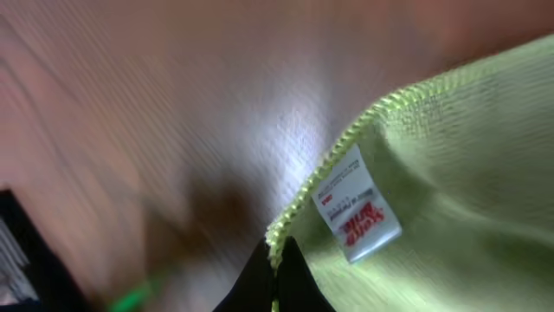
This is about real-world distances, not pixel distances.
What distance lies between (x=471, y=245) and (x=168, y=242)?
198 mm

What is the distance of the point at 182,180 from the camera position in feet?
0.650

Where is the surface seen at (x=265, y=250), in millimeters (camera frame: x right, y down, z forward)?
(-3, 27, 81)

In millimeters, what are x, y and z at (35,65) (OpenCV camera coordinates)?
(-224, -84, 261)

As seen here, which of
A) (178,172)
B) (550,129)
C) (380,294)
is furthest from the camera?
(178,172)

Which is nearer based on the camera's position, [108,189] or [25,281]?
[108,189]

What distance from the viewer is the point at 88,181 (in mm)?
258

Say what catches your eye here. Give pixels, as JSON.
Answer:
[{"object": "small white label", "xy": [355, 213]}]

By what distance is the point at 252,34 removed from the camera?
0.495ft

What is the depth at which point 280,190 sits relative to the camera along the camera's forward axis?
0.531ft

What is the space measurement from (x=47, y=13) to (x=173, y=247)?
0.735 feet

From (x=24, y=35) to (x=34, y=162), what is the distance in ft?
0.424

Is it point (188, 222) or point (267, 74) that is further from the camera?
point (188, 222)

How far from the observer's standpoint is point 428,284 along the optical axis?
12.9 centimetres

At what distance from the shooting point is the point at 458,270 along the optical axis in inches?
4.83

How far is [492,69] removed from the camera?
0.106m

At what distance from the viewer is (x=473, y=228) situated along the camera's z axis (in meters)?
0.119

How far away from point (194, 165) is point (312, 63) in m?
0.104
